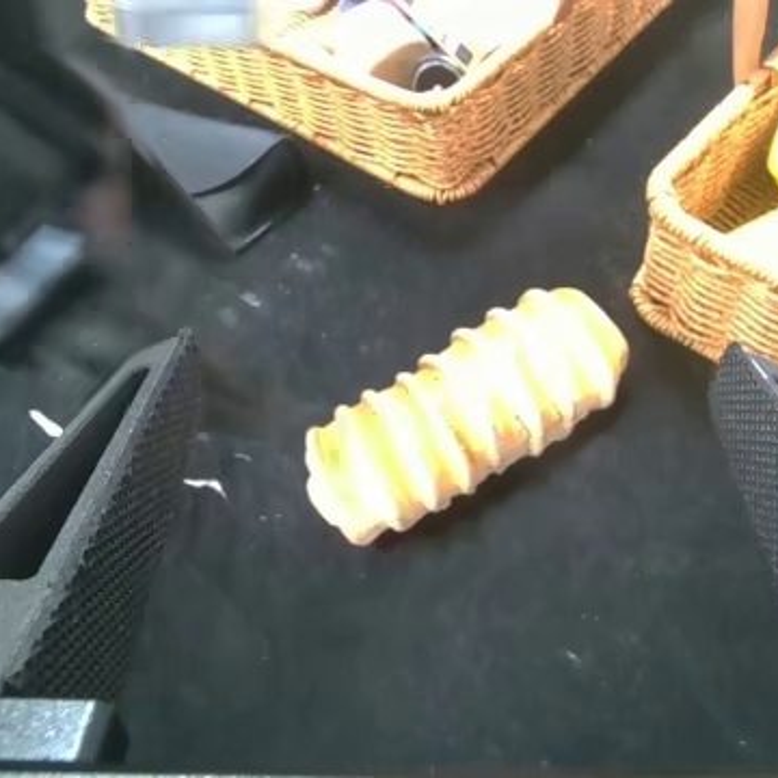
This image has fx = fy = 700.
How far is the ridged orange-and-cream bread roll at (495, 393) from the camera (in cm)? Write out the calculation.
Real size ≈ 14.6 cm
Endpoints: (316, 504), (612, 322)
Apparent size = sqrt((612 - 316)^2 + (504 - 322)^2) = 347 px
Distance from the camera = focal length * real size / apparent size = 700 * 14.6 / 347 = 29.5 cm
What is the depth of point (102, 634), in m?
0.089
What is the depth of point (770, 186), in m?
0.352
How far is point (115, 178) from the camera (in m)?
0.204
